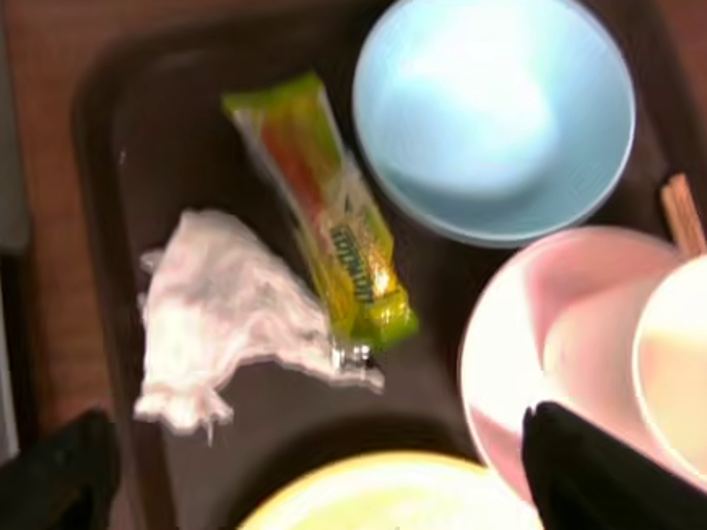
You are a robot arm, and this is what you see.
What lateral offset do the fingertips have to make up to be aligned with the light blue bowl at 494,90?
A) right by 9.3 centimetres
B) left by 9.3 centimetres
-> A)
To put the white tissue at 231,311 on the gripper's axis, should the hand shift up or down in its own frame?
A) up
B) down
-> B)
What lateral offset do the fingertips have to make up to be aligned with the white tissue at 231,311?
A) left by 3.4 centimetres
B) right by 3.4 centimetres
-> A)
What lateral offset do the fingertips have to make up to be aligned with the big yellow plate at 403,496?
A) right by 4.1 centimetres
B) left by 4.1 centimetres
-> A)
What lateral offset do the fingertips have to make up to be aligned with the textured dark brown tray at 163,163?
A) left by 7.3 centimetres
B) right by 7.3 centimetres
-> A)
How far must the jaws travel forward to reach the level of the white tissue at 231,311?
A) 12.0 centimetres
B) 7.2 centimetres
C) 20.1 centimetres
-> A)
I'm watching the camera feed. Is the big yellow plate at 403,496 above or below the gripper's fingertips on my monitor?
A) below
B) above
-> A)
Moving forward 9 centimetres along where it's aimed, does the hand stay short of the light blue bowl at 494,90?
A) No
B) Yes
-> B)
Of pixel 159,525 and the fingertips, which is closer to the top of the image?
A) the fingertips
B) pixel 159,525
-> A)
